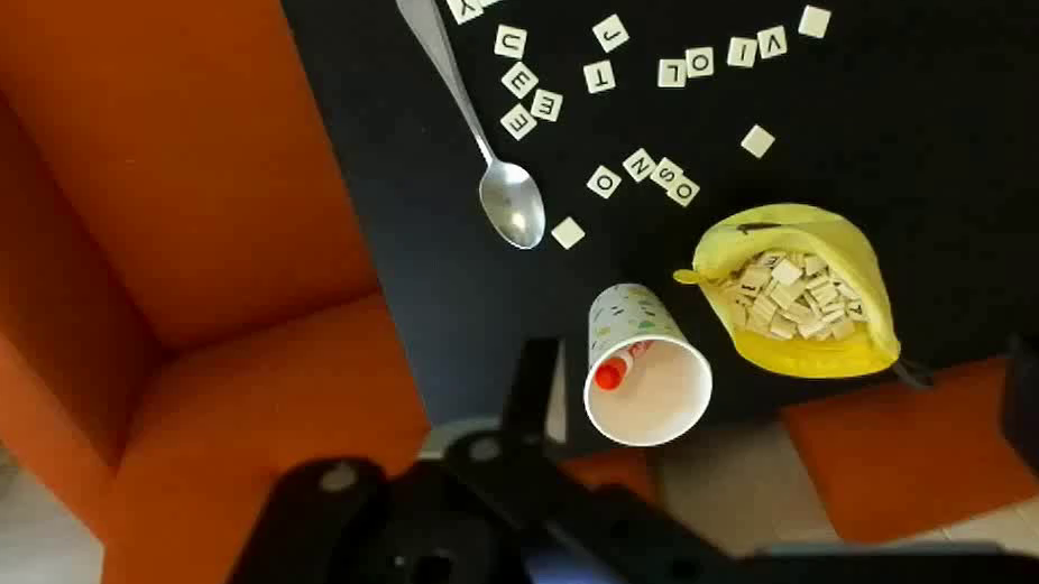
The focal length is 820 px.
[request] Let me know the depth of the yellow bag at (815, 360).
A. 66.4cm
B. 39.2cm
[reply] A. 66.4cm
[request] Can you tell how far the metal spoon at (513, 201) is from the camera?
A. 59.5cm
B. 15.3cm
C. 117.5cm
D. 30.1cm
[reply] A. 59.5cm
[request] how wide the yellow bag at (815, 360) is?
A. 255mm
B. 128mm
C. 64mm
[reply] B. 128mm
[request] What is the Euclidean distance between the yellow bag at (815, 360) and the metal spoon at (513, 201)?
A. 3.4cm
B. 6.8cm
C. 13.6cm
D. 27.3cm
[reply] D. 27.3cm
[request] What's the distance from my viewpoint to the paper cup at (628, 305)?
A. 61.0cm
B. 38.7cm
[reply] A. 61.0cm
